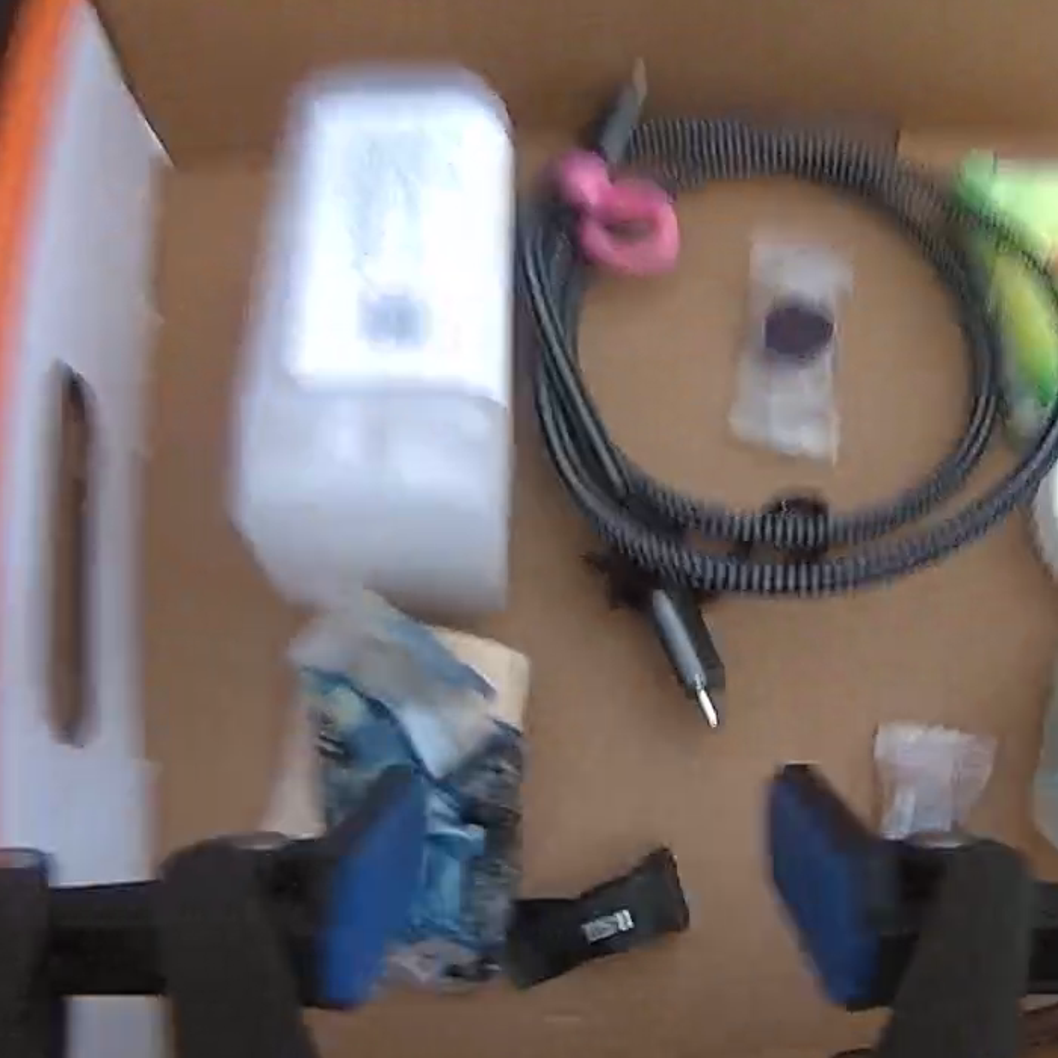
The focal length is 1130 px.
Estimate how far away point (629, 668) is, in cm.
22.2
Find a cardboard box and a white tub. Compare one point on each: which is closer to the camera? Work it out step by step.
Cardboard box: at (756, 2), depth ≈ 22.7 cm
White tub: at (380, 346), depth ≈ 16.9 cm
Depths: 16.9 < 22.7
Answer: white tub
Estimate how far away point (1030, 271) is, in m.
0.236
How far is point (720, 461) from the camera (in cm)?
23.8
